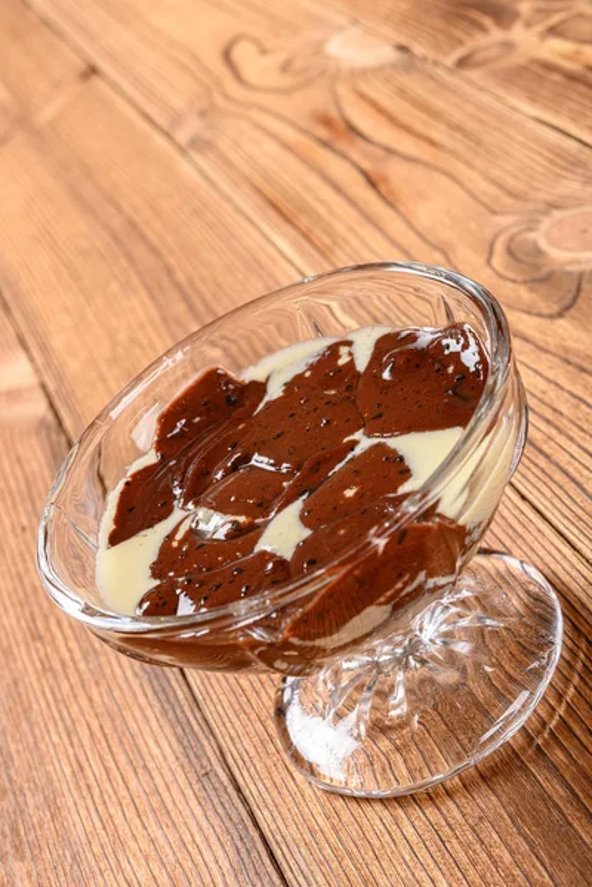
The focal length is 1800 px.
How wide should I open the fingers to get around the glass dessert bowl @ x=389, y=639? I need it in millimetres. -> Around 111 mm
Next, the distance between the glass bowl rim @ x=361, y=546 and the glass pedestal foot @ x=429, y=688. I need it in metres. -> Around 0.069 m
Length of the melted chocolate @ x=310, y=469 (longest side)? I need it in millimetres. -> Around 89 mm
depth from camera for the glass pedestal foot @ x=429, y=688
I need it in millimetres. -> Around 396 mm
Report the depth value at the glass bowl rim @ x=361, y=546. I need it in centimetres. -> Around 33.8 cm
